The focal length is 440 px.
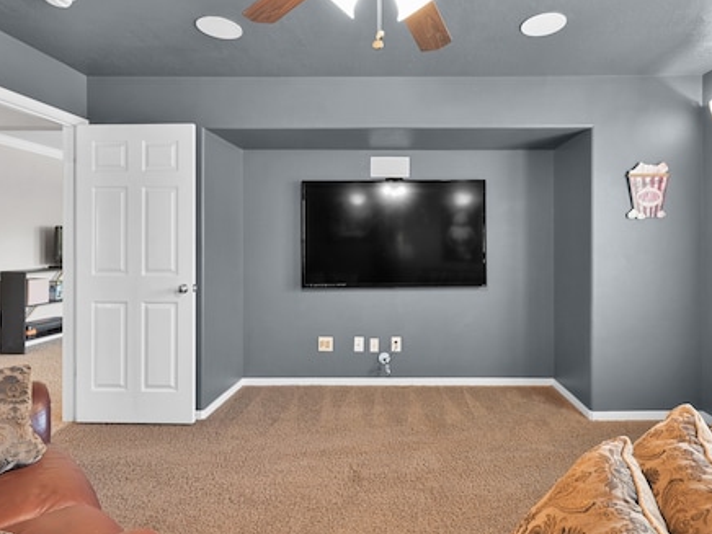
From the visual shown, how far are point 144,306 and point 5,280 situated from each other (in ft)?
10.9

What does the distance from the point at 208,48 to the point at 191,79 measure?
571 mm

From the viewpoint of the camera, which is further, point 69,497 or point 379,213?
point 379,213

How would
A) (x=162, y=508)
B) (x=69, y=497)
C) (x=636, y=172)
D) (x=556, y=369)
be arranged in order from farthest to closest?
(x=556, y=369)
(x=636, y=172)
(x=162, y=508)
(x=69, y=497)

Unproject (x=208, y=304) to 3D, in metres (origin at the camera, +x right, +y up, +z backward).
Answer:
(-1.07, -0.26, -3.37)

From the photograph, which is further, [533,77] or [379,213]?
[379,213]

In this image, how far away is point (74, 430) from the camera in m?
3.17

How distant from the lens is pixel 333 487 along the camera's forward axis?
233cm

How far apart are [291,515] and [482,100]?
2.78 metres

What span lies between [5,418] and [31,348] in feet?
15.1

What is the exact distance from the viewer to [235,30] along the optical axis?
8.07 feet

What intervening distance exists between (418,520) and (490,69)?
2.70m

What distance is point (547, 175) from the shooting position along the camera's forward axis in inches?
142

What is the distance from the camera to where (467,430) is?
9.56ft

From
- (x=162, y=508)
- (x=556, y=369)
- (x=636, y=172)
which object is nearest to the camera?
(x=162, y=508)

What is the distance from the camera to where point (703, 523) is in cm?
69

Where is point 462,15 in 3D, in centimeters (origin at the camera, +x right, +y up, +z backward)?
(57, 133, -219)

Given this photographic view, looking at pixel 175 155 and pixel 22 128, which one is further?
pixel 22 128

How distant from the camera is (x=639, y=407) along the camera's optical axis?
299 cm

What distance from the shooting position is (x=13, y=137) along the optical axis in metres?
5.52

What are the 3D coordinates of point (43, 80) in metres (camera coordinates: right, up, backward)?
(-1.96, 1.19, -2.92)

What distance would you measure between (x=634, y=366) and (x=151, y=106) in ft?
13.0

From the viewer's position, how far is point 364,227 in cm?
372
